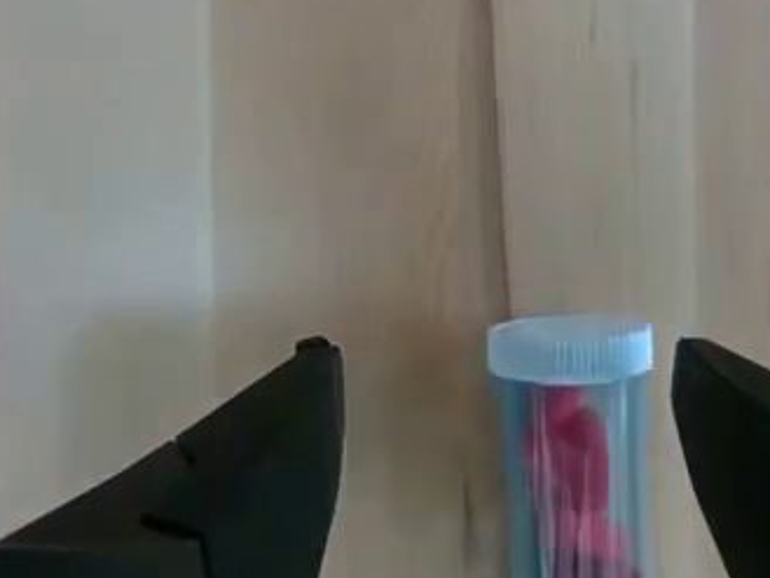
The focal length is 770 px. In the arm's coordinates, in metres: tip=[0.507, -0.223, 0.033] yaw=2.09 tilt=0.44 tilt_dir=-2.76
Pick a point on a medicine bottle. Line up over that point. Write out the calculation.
Medicine bottle: pixel (569, 504)
Spot straight below the gripper: (514, 371)
Error right in the picture ~ 0.009 m
Error up in the picture ~ -0.021 m
Picture right, in the arm's axes = (cos(yaw), sin(yaw)) = (cos(2.09), sin(2.09)) = (-0.496, 0.868)
Picture up, in the arm's axes = (-sin(yaw), cos(yaw)) = (-0.868, -0.496)
Move = error right * picture right + error up * picture up = 0.009 * (-0.496, 0.868) + (-0.021) * (-0.868, -0.496) = (0.014, 0.018) m
Goal = tip + move = (0.507, -0.223) + (0.014, 0.018) = (0.521, -0.205) m
Distance to move = sqrt(0.014**2 + 0.018**2) = 0.023 m
Lined up to begin with (within 0.02 m)? 0.023 >= 0.02, so no
